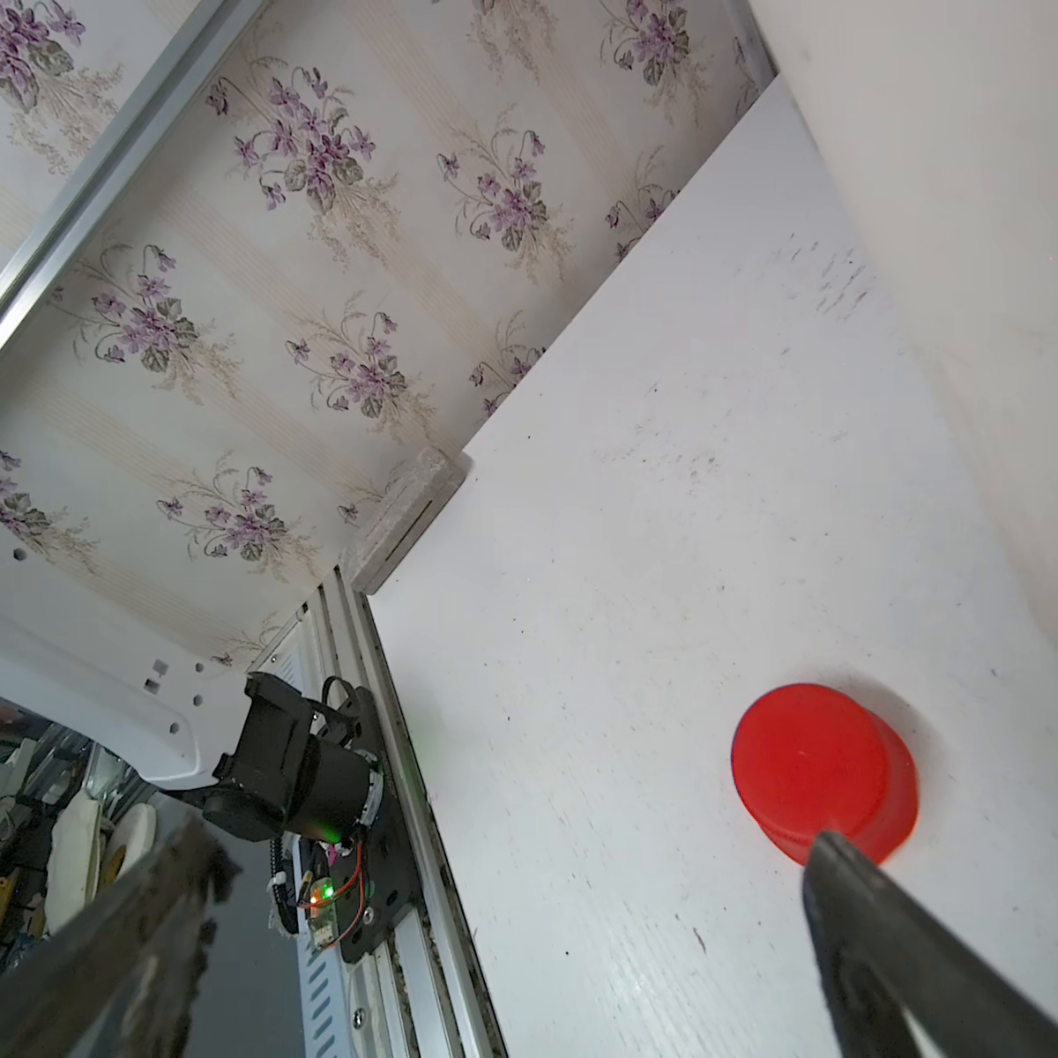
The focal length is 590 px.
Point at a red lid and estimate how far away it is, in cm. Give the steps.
Pixel: (825, 773)
Edges: (767, 833), (881, 719)
Size in the image = √((881 - 767)² + (833 - 719)²) = 161 px
True size ≈ 6.5 cm
Depth = focal length × true size / size in the image = 590 × 6.5 / 161 = 23.8 cm
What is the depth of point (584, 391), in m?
0.569
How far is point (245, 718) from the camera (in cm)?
39.8
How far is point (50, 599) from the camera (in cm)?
31.4
